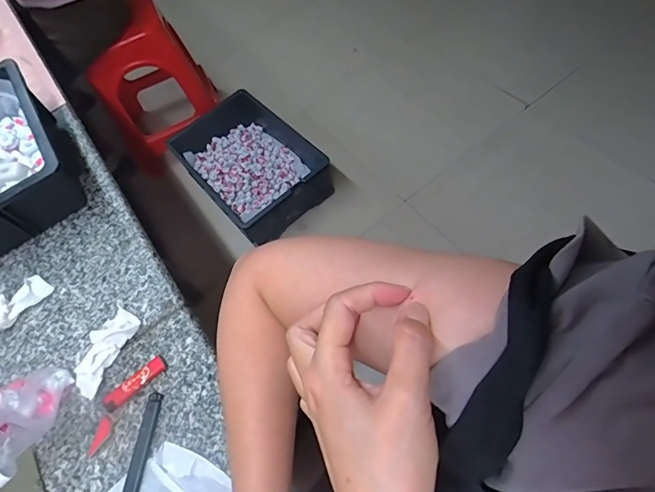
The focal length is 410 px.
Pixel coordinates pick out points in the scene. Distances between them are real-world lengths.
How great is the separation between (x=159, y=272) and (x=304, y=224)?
101.3cm

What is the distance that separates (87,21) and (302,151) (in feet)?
2.742

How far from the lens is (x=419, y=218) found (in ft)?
4.845

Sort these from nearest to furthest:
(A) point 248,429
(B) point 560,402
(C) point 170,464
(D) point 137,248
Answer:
(B) point 560,402 → (A) point 248,429 → (C) point 170,464 → (D) point 137,248

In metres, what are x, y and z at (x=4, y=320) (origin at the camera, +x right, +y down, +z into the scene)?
(-0.426, 0.099, 0.535)

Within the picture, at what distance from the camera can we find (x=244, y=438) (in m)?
0.297

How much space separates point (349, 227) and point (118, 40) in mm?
1075

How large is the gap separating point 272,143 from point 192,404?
137.5 centimetres

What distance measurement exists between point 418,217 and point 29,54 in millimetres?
1194

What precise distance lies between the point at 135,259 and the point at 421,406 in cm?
50.0

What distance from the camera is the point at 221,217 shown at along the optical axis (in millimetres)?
1592

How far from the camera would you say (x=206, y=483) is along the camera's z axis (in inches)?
15.98

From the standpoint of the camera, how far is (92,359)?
1.606 feet

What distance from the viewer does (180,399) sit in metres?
0.453

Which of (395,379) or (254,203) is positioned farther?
(254,203)

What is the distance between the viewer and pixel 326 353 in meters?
0.192

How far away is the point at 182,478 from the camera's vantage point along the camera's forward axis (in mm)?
410

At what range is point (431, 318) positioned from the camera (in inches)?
8.06

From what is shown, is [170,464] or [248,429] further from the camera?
[170,464]

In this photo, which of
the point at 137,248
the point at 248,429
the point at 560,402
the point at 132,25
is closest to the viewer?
the point at 560,402

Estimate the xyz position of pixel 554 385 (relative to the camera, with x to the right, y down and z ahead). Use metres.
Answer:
(0.089, 0.055, 0.160)

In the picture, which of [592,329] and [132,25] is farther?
[132,25]

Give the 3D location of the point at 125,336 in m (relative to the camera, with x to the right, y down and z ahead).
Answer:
(-0.247, 0.110, 0.494)
